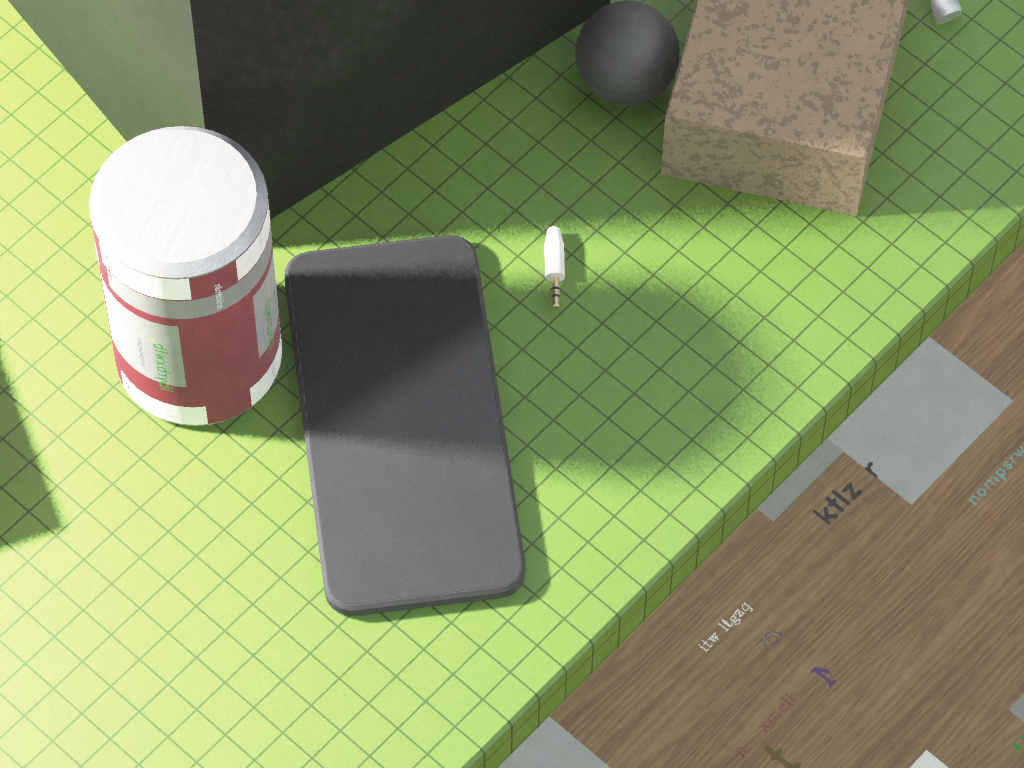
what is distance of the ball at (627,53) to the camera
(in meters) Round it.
About 1.5m.

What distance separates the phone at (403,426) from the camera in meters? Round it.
About 1.5m.

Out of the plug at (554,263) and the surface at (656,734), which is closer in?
The plug at (554,263).

